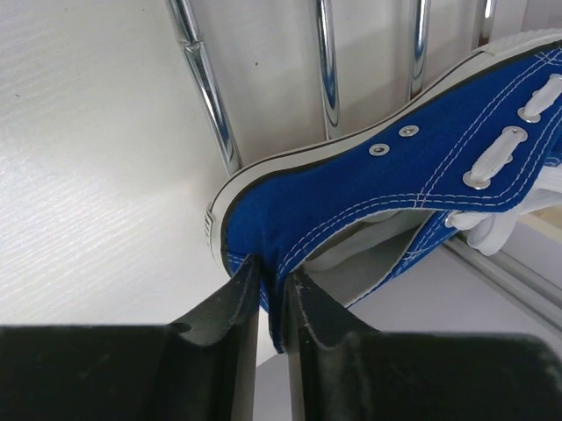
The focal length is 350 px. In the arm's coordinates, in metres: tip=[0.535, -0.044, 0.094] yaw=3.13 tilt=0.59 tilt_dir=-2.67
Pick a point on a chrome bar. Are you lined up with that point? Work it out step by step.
Chrome bar: pixel (188, 34)
Going straight down, the gripper lands at: (213, 189)
Gap right in the image ≈ -0.004 m
Gap up in the image ≈ 0.080 m
Image right, in the arm's axes = (cos(yaw), sin(yaw)) = (cos(3.13), sin(3.13)) = (-1.000, 0.012)
Image up, in the arm's axes = (-sin(yaw), cos(yaw)) = (-0.012, -1.000)
Move = gap right × image right + gap up × image up = -0.004 × (-1.000, 0.012) + 0.080 × (-0.012, -1.000) = (0.003, -0.080) m
New position = tip + move = (0.535, -0.044) + (0.003, -0.080) = (0.538, -0.124) m
Distance to move = √(0.003² + (-0.080)²) = 0.080 m
Lined up (within 0.02 m)? 0.080 ≥ 0.02, so no
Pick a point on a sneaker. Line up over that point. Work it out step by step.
Sneaker: pixel (465, 160)
Going straight down, the gripper lands at: (213, 189)
Gap right in the image ≈ 0.067 m
Gap up in the image ≈ 0.045 m
Image right, in the arm's axes = (cos(yaw), sin(yaw)) = (cos(3.13), sin(3.13)) = (-1.000, 0.012)
Image up, in the arm's axes = (-sin(yaw), cos(yaw)) = (-0.012, -1.000)
Move = gap right × image right + gap up × image up = 0.067 × (-1.000, 0.012) + 0.045 × (-0.012, -1.000) = (-0.068, -0.044) m
New position = tip + move = (0.535, -0.044) + (-0.068, -0.044) = (0.467, -0.088) m
Distance to move = √((-0.068)² + (-0.044)²) = 0.081 m
Lined up already (within 0.02 m)? 0.081 ≥ 0.02, so no
